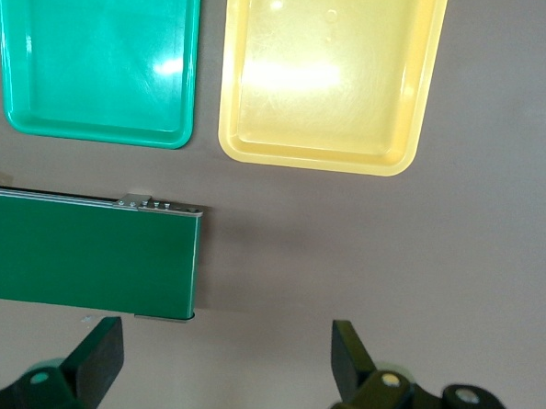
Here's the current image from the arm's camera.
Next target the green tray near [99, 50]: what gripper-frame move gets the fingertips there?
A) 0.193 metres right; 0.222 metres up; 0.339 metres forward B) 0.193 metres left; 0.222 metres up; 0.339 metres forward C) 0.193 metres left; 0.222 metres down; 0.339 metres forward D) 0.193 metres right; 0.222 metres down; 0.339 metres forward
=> B
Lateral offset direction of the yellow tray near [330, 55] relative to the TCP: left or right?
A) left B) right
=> B
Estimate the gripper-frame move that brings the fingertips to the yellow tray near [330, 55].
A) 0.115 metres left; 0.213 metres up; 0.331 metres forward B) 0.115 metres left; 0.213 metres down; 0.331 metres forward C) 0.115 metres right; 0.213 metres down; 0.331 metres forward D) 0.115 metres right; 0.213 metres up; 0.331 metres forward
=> D
